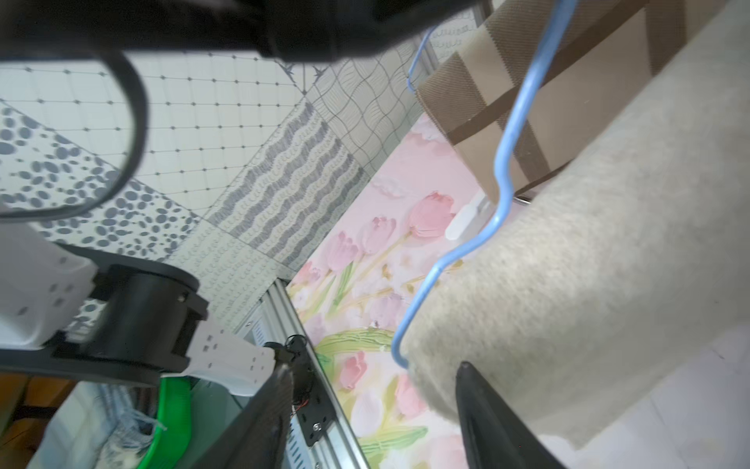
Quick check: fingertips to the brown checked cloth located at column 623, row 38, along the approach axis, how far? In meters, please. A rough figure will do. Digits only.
0.25
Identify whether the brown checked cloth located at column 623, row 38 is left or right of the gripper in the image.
right
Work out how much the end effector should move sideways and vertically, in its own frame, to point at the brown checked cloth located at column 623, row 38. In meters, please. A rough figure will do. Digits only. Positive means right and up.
[0.25, 0.13]
